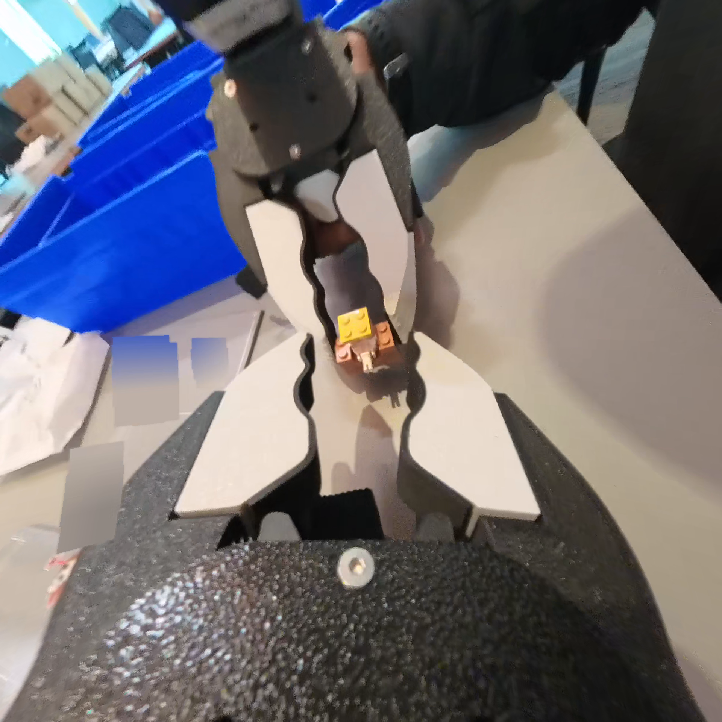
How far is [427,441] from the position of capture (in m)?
0.076

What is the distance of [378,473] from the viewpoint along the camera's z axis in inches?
6.49

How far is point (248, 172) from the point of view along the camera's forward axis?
0.148m

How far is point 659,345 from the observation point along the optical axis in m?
0.144

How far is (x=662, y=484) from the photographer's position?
122 millimetres

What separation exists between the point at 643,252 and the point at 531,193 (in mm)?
84

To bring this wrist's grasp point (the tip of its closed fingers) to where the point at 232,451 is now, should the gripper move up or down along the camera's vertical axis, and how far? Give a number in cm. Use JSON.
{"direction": "down", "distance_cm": 3.3}

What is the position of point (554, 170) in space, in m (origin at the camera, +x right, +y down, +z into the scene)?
(0.138, -0.136, 0.217)

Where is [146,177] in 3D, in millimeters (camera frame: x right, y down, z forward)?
(-278, -237, 391)

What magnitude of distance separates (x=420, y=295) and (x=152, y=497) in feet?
0.610

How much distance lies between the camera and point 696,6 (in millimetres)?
150

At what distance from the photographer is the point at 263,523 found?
0.058 meters

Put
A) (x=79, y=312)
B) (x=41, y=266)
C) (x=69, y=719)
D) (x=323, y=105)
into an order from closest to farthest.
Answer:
(x=69, y=719) < (x=323, y=105) < (x=41, y=266) < (x=79, y=312)

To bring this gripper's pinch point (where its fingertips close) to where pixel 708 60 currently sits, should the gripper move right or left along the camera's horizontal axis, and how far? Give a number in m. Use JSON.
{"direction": "right", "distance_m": 0.172}

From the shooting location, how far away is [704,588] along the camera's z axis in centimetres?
10.6

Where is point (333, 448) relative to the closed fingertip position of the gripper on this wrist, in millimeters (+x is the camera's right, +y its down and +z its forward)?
(-16, 63, 38)

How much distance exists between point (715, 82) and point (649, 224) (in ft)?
0.212

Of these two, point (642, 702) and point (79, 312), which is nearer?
point (642, 702)

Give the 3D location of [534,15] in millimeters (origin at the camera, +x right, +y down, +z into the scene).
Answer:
(125, -249, 218)

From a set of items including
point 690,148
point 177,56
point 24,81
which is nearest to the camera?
point 690,148

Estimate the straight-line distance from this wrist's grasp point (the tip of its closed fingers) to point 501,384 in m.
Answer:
0.082

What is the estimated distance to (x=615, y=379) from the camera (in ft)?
0.474

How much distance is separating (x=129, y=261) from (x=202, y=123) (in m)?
0.208

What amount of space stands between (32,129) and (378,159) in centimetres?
301.0

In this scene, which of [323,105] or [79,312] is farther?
[79,312]

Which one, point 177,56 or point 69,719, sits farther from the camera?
point 177,56

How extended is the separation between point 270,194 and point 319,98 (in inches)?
1.92
